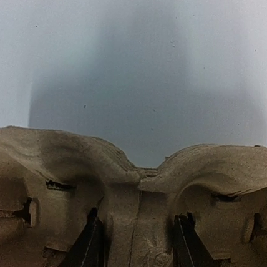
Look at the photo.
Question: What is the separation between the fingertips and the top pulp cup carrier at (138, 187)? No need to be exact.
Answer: 3 centimetres

